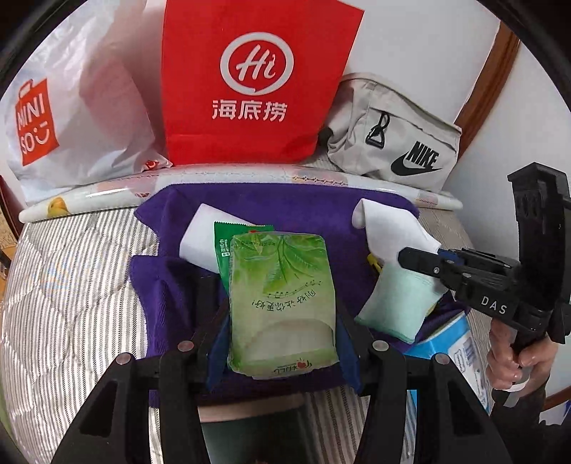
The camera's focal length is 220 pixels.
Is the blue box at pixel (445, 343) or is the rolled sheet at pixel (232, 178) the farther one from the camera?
The rolled sheet
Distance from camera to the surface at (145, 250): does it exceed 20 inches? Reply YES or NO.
NO
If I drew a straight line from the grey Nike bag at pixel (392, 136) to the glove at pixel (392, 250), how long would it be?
9.1 inches
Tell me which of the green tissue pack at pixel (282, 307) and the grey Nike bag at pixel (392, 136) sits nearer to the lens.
The green tissue pack
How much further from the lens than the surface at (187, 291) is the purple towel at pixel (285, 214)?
3.5 inches
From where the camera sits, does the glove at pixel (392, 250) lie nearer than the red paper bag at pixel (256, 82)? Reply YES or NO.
YES
